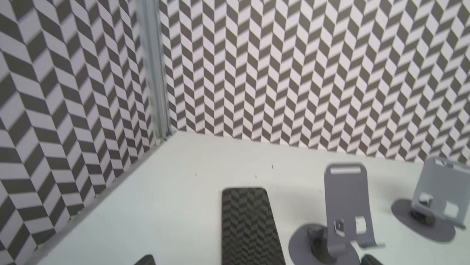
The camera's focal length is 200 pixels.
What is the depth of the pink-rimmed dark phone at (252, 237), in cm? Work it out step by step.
Actual size: about 7.4 cm
Edges: (221, 240), (278, 236)
Size in the image = sqrt((278 - 221)^2 + (240 - 236)^2) = 57 px
Depth = focal length * actual size / size in the image = 200 * 7.4 / 57 = 26.0 cm
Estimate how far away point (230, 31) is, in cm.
45.2
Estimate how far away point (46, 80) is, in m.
0.26
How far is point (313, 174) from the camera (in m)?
0.41
